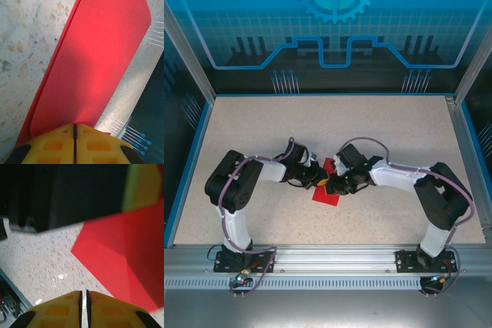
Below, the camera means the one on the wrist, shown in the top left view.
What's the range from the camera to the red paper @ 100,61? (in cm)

Its depth is about 9.3 centimeters.

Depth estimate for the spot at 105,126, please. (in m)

I'd say 0.221 meters.

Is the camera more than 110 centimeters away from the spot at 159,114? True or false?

False

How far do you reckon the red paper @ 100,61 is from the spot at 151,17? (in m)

Estimated: 0.117 meters.

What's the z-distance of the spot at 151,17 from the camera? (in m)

It's 0.163 meters away.

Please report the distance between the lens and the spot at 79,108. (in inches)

It's roughly 3.9 inches from the lens.

